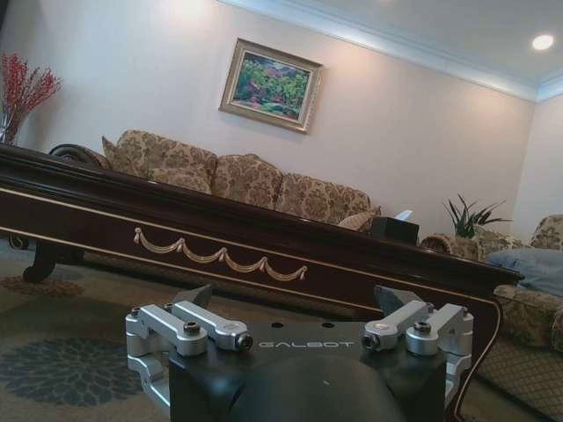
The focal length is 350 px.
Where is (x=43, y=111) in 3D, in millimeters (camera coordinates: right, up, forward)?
(-1973, 860, 2841)

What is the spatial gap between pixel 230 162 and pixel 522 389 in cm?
229.6

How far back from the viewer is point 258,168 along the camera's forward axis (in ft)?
9.32

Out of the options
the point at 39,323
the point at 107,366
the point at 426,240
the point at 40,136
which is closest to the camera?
the point at 107,366

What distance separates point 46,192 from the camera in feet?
2.78

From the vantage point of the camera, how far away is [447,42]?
327.4 centimetres

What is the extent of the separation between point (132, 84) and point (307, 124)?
5.182 feet

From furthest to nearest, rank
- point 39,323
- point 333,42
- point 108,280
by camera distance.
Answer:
point 333,42 → point 108,280 → point 39,323

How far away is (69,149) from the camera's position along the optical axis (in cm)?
198.9

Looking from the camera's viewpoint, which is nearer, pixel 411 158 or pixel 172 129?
pixel 172 129

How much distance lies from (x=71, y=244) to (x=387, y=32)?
3.43 metres

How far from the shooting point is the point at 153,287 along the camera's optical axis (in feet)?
6.36

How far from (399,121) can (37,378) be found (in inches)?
131.06

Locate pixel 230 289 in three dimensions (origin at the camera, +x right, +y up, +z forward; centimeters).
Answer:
(-29.5, -45.7, 207.0)

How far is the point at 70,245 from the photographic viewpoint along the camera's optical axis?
85.9 cm

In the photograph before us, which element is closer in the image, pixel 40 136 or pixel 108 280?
pixel 108 280

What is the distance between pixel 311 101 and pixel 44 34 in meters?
2.35

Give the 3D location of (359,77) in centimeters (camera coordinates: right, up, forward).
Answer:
(76.7, 130.3, 328.2)

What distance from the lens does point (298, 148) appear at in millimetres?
3181

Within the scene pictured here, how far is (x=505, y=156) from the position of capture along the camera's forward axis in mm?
3491

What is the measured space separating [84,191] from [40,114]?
8.542 ft

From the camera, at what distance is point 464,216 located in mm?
3144

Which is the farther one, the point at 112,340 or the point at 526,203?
the point at 526,203
